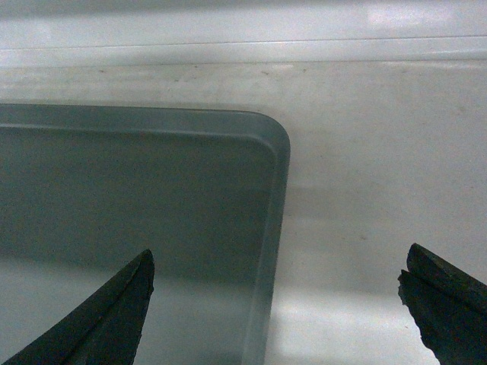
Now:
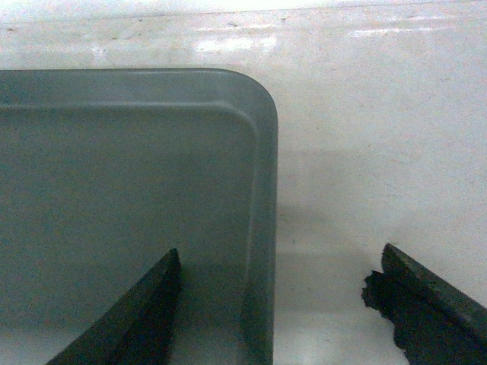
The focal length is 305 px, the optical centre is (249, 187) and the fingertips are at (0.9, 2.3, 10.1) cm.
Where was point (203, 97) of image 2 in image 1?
[240, 131]
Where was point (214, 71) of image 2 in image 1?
[249, 114]
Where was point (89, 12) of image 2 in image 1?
[159, 60]
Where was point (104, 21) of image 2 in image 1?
[169, 67]
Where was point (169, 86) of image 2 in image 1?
[216, 122]
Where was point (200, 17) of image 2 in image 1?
[240, 66]
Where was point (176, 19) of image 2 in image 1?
[223, 66]
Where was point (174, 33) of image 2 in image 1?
[221, 78]
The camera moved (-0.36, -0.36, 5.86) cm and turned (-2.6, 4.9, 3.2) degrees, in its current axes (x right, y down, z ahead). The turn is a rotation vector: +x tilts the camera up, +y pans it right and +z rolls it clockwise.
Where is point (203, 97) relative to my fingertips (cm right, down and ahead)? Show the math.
Match in image 1: (240, 131)
Lens distortion: small
Corrected for the turn = (240, 131) rotated by (2.6, -4.9, -3.2) degrees = (210, 117)
Shift in y = 117 − 97 = 20 px
Pixels from centre = 117 − 187 = -70 px
Depth = (focal length × move down − pixels from centre × move ahead) / shift = (305 × (-0.36) − (-70) × 5.86) / 20 = (-109.8 − (-410.2)) / 20 = 300.4 / 20 = 15.0 cm
Right of the camera = (x − centre x) × depth / focal length = (203 − 249) × 15.0 / 305 = -2.3 cm
Down from the camera = (y − centre y) × depth / focal length = (97 − 187) × 15.0 / 305 = -4.4 cm
Offset = (right, down, depth) − fingertips = (-2.3, -4.4, 15.0) − (0.9, 2.3, 10.1) = (-3.2, -6.7, 4.9) cm
Would the fingertips close on that exact spot? no
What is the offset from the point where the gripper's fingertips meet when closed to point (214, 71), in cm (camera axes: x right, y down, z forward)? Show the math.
Match in image 1: (249, 114)
Lens distortion: small
Corrected for the turn = (249, 114) rotated by (2.6, -4.9, -3.2) degrees = (218, 100)
Shift in y = 100 − 71 = 29 px
Pixels from centre = 100 − 187 = -87 px
Depth = (focal length × move down − pixels from centre × move ahead) / shift = (305 × (-0.36) − (-87) × 5.86) / 29 = (-109.8 − (-509.82)) / 29 = 400.02 / 29 = 13.8 cm
Right of the camera = (x − centre x) × depth / focal length = (214 − 249) × 13.8 / 305 = -1.6 cm
Down from the camera = (y − centre y) × depth / focal length = (71 − 187) × 13.8 / 305 = -5.2 cm
Offset = (right, down, depth) − fingertips = (-1.6, -5.2, 13.8) − (0.9, 2.3, 10.1) = (-2.5, -7.5, 3.7) cm
Would the fingertips close on that exact spot? no
